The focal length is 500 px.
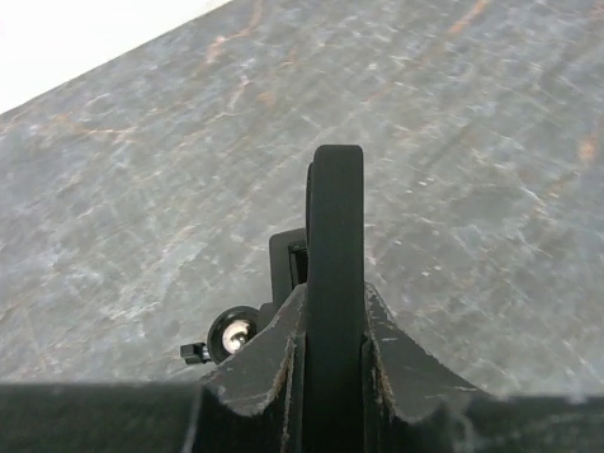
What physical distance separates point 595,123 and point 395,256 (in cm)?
20.2

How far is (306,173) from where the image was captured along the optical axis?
0.430m

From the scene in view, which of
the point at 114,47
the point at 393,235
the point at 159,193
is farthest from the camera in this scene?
the point at 114,47

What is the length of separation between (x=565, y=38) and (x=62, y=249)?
0.485 metres

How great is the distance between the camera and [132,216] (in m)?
0.449

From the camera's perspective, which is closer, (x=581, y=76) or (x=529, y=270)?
(x=529, y=270)

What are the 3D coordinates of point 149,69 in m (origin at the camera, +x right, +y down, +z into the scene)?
(-0.153, -0.159, 0.517)

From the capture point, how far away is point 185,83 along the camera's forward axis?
500mm

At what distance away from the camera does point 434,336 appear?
13.86 inches

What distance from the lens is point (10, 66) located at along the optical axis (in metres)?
0.533

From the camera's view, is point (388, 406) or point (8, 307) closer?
point (388, 406)

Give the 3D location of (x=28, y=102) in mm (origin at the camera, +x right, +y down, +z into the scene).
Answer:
(-280, -128, 533)

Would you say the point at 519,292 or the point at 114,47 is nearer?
the point at 519,292

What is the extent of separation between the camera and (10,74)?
1.765 feet

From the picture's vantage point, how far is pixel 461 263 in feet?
1.211

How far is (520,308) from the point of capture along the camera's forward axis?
0.347 metres

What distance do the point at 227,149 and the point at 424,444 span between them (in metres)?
0.428

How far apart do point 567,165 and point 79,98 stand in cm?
46.5

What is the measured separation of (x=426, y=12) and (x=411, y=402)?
1.574 feet

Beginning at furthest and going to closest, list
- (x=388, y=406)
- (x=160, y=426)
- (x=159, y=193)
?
(x=159, y=193) > (x=388, y=406) > (x=160, y=426)

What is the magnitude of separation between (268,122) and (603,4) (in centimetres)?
32.8

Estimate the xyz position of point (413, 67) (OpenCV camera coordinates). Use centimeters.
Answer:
(10.2, -14.6, 45.2)

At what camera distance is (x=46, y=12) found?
0.504m
